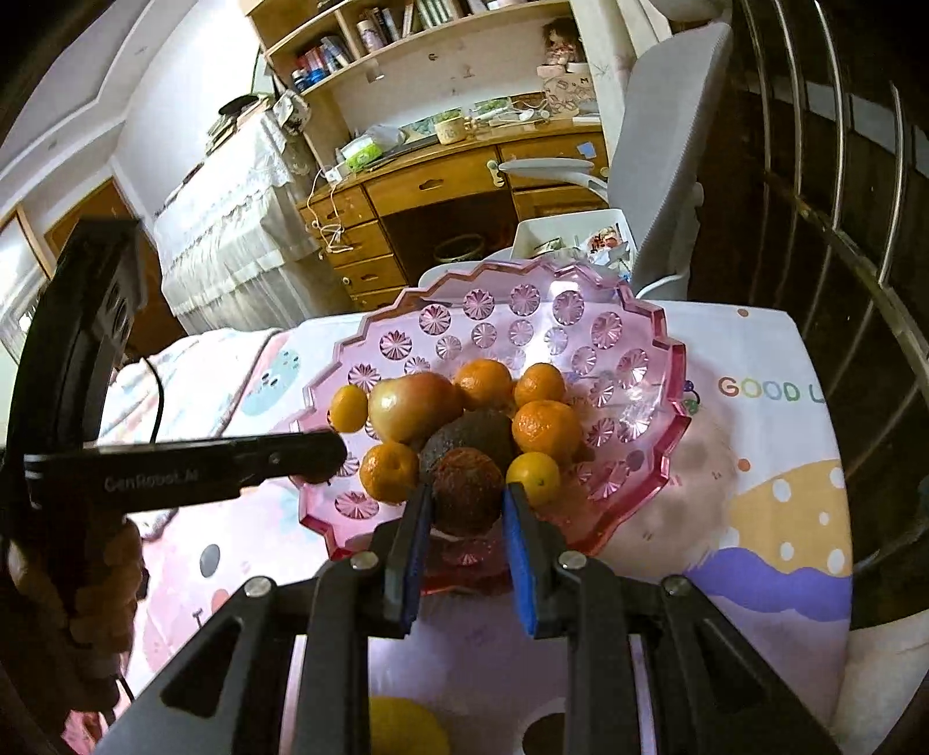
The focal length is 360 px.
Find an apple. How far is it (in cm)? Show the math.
Position in the image: (413, 407)
Edges: (370, 422), (460, 398)
Size in the image = sqrt((460 - 370)^2 + (422 - 398)^2) = 93 px
True size: about 6.5 cm
Distance from the camera = focal length * true size / size in the image = 360 * 6.5 / 93 = 25.2 cm
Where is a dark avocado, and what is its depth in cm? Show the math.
Position in the image: (471, 433)
Edges: (426, 442), (512, 441)
Size in the image = sqrt((512 - 426)^2 + (442 - 441)^2) = 86 px
True size: about 5.2 cm
Distance from the camera = focal length * true size / size in the image = 360 * 5.2 / 86 = 21.8 cm
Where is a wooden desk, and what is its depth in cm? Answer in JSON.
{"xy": [442, 180], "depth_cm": 96.5}
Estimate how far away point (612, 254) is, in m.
0.571
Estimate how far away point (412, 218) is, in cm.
130.9
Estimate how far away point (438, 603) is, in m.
0.202
